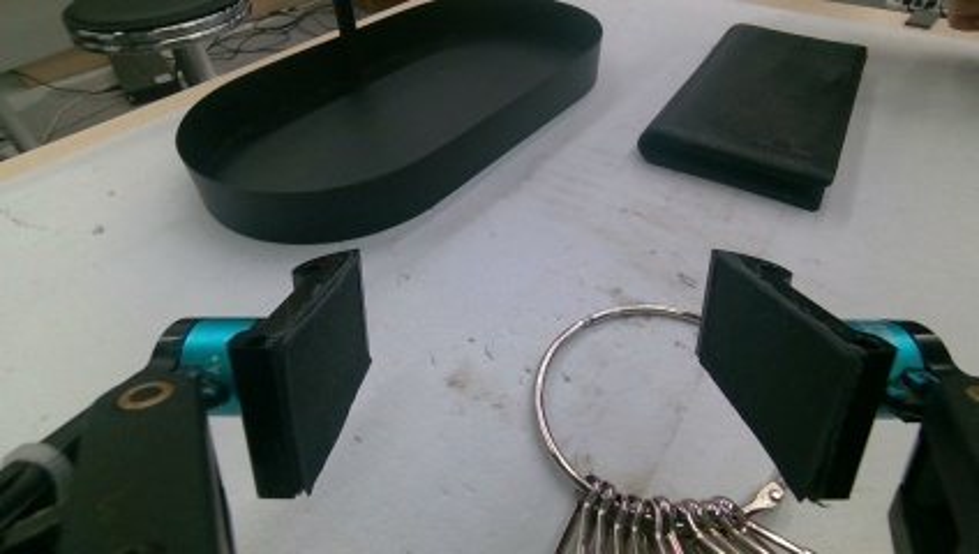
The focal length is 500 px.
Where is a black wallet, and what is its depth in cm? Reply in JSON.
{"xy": [749, 128], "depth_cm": 26.6}
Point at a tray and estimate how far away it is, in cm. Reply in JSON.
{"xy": [340, 137], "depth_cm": 30.3}
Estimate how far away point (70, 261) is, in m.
0.230
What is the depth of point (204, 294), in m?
0.212
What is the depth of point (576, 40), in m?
0.378
